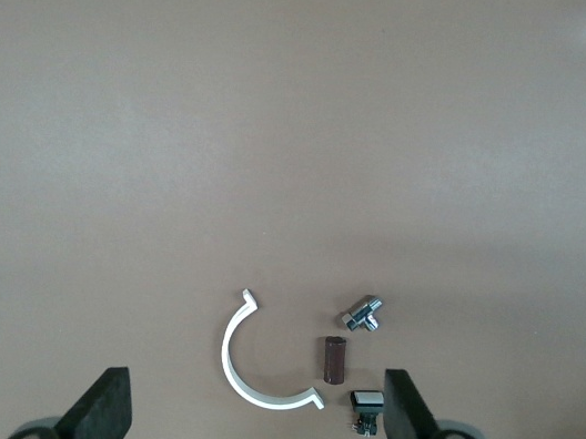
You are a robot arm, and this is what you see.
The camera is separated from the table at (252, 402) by 59 cm.
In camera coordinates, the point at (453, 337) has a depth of 63 cm.
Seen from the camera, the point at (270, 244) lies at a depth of 60 cm.
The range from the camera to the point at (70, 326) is 59 cm.
